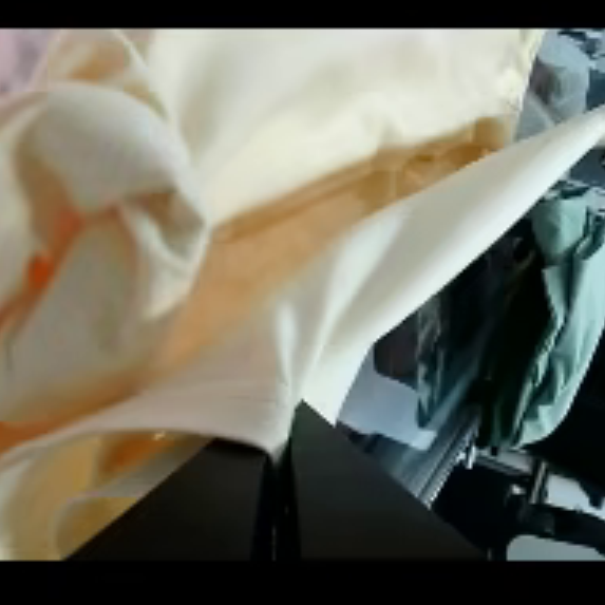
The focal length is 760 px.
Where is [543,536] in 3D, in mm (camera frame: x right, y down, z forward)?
(257, 251, 821)

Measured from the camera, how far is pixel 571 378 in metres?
1.021

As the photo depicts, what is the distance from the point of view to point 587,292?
951 millimetres

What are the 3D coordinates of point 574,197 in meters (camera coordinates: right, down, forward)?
(0.338, -0.130, 0.959)

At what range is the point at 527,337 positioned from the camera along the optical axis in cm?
97.4

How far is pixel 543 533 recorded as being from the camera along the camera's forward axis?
2.706 ft

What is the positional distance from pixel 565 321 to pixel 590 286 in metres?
0.054

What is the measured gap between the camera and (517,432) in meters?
1.050

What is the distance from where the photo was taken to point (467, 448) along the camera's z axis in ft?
3.230

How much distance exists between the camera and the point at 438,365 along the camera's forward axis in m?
0.825

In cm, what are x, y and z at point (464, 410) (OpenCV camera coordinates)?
(20.7, 13.9, 98.5)

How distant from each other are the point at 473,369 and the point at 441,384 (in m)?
0.132

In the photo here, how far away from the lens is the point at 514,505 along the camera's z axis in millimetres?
857

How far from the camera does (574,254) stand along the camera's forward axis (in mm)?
930

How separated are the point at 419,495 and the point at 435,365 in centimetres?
16.3
